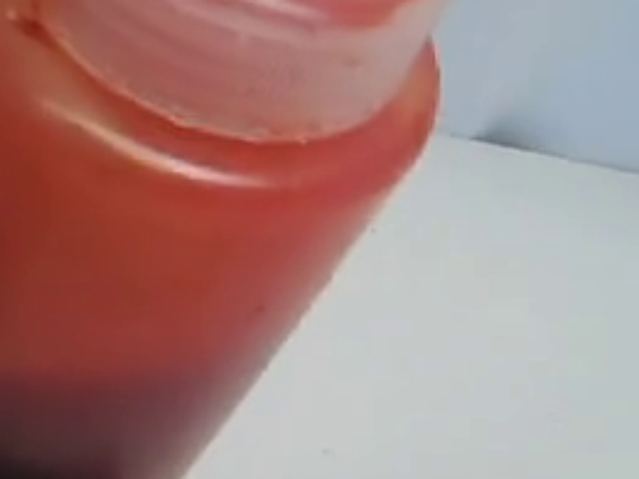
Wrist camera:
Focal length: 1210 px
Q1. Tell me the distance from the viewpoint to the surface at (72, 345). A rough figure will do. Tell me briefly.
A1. About 15 cm.

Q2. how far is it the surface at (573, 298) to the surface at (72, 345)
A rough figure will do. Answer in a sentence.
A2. That's roughly 41 cm.

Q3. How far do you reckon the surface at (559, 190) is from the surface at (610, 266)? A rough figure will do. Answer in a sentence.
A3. My estimate is 8 cm.

